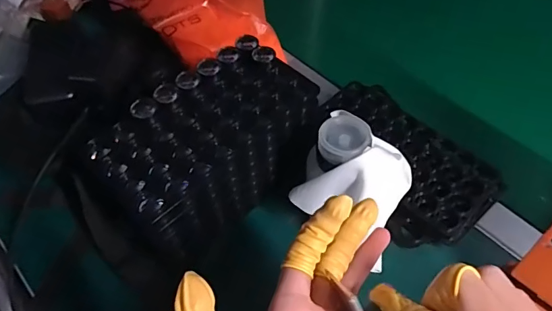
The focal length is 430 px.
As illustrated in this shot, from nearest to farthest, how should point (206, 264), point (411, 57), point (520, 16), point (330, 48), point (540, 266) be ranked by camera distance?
point (540, 266) < point (206, 264) < point (520, 16) < point (411, 57) < point (330, 48)

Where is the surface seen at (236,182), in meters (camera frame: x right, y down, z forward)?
(-0.036, 0.025, 0.390)

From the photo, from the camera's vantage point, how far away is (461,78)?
0.772m

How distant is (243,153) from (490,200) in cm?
25.3

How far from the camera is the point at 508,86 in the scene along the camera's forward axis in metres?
0.716

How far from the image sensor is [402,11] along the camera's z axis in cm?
84.1

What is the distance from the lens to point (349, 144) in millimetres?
351

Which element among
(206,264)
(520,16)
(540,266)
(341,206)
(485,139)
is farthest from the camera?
(520,16)

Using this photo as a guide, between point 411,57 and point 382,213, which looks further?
point 411,57

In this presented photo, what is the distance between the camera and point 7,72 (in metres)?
0.539

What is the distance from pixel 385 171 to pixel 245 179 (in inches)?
5.11

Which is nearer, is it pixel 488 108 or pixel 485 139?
pixel 485 139

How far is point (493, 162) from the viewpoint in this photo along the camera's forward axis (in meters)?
0.533

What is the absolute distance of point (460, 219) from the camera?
0.402m

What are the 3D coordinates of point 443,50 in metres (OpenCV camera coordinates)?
(0.314, -0.198, 0.786)

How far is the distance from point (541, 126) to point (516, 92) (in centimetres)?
7.0

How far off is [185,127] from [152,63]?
17.7cm

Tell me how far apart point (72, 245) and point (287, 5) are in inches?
32.05

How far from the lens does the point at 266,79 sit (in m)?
0.397

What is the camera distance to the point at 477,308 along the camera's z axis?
0.624 feet

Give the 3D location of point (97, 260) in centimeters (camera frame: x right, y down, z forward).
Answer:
(-17.7, 10.4, 43.3)

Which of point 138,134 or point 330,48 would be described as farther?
point 330,48

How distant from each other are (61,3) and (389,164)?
49.7 centimetres
